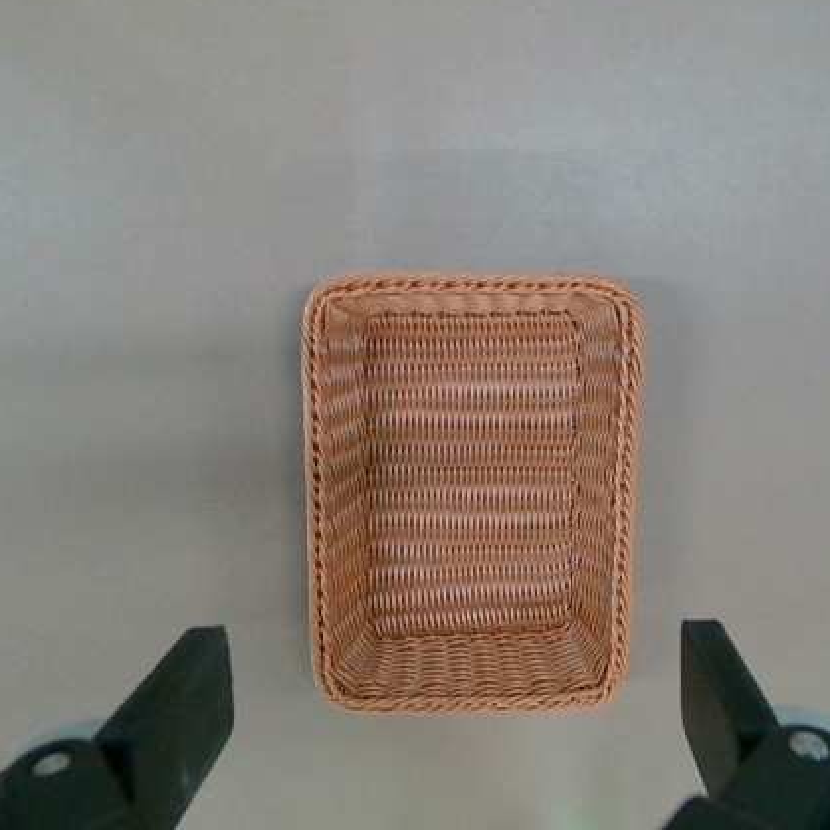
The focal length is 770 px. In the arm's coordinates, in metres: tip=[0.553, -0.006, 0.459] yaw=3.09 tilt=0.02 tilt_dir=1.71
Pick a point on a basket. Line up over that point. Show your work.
Basket: at (474, 399)
Going straight down, the gripper lands at: (486, 355)
Gap right in the picture ≈ -0.009 m
Gap up in the picture ≈ -0.035 m
Picture right, in the arm's axes = (cos(yaw), sin(yaw)) = (cos(3.09), sin(3.09)) = (-0.999, 0.052)
Picture up, in the arm's axes = (-sin(yaw), cos(yaw)) = (-0.052, -0.999)
Move = gap right × picture right + gap up × picture up = -0.009 × (-0.999, 0.052) + (-0.035) × (-0.052, -0.999) = (0.011, 0.034) m
Target = tip + move = (0.553, -0.006) + (0.011, 0.034) = (0.564, 0.028) m
Length of the move = √(0.011² + 0.034²) = 0.036 m
Lined up before the move (within 0.02 m)? 0.036 ≥ 0.02, so no
